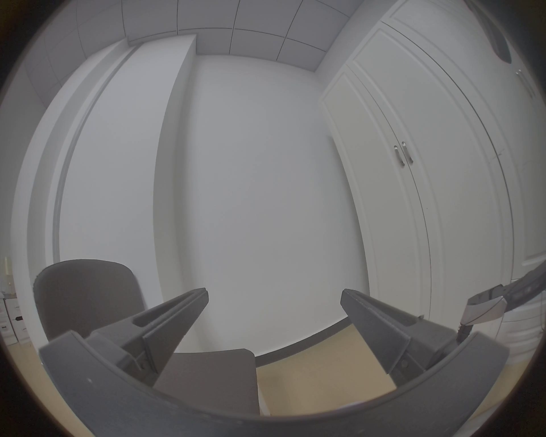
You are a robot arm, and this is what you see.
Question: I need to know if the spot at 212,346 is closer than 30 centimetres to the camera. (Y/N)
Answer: N.

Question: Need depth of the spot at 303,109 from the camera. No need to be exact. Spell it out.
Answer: One hundred twenty-two centimetres.

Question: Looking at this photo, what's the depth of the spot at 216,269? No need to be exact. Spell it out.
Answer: Seventy-five centimetres.

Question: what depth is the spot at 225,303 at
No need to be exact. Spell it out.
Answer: Seventy-two centimetres.

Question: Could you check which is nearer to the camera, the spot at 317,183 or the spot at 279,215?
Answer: The spot at 279,215.

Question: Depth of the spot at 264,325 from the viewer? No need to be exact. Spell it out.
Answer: Seventy-six centimetres.

